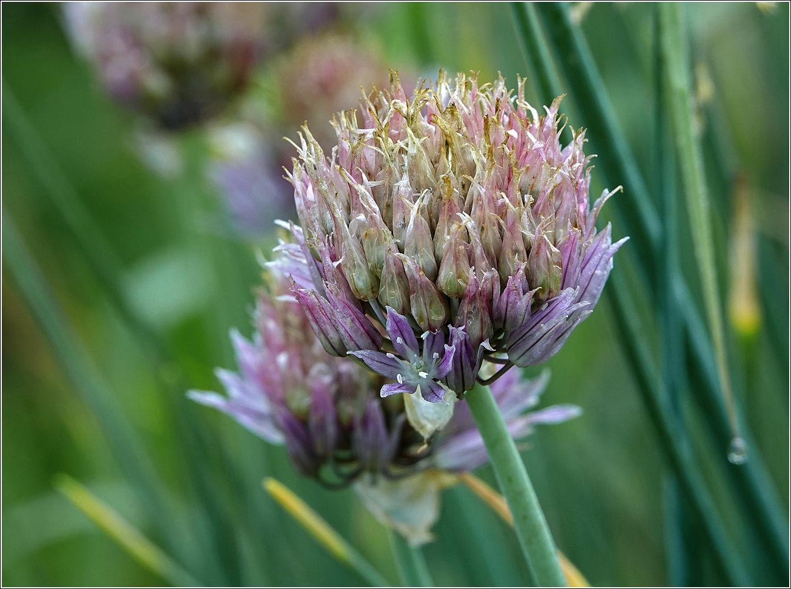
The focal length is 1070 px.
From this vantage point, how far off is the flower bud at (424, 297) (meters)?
0.096 m

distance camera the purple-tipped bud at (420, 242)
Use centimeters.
9.7 cm

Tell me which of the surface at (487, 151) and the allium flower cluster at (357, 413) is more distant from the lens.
The allium flower cluster at (357, 413)

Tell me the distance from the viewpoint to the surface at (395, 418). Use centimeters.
12.1 cm

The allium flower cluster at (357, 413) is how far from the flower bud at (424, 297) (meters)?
0.029 m

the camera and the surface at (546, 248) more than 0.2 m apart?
Nope

